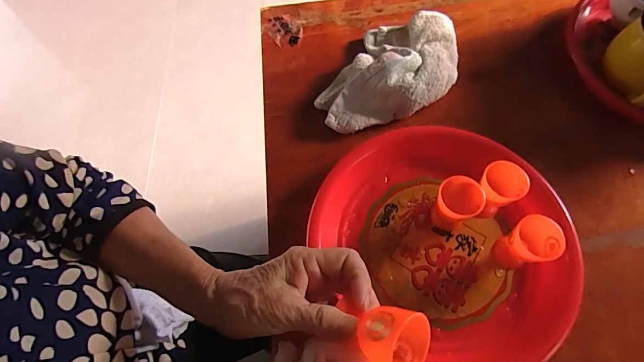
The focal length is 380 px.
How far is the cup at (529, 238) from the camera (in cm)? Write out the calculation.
Opposite edges: (492, 252), (565, 236)
True size: about 7.2 cm
Apparent size = sqrt((565 - 492)^2 + (252 - 236)^2) = 75 px
Depth = focal length * true size / apparent size = 380 * 7.2 / 75 = 36.5 cm
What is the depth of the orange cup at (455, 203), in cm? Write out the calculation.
Opposite edges: (453, 175), (453, 230)
True size: about 5.5 cm
Apparent size = 230 - 175 = 55 px
Depth = focal length * true size / apparent size = 380 * 5.5 / 55 = 38.0 cm
